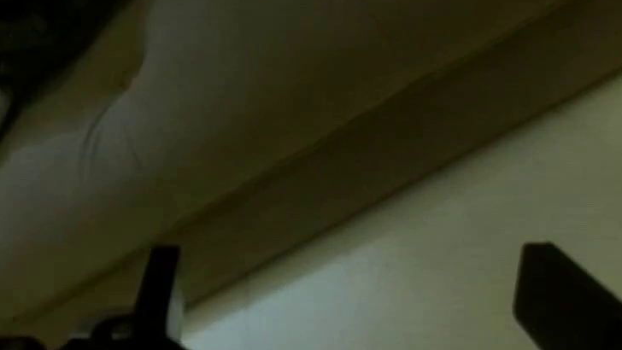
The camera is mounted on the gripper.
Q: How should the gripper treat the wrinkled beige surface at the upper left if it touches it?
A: Press lightly and avoid dragging the fingertips, so the surface isn't snagged or creased further.
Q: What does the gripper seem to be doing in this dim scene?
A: Moving near soft furnishings
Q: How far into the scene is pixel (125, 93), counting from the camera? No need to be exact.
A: approx. 418 millimeters
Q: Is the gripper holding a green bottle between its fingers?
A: No, there is no green bottle between the fingers.
